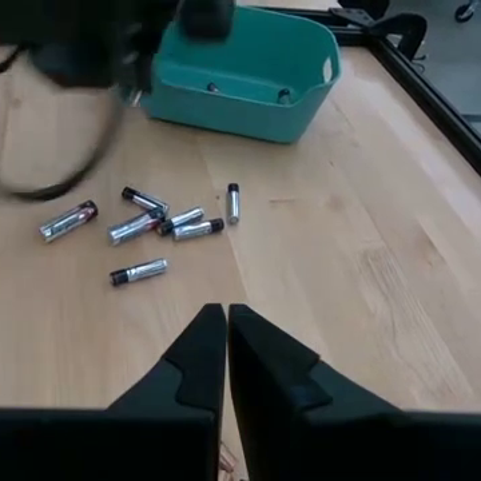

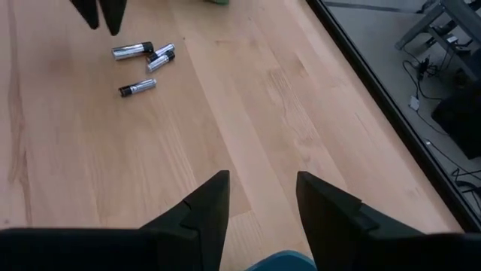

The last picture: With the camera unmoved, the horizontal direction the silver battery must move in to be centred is right.
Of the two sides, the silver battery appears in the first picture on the left.
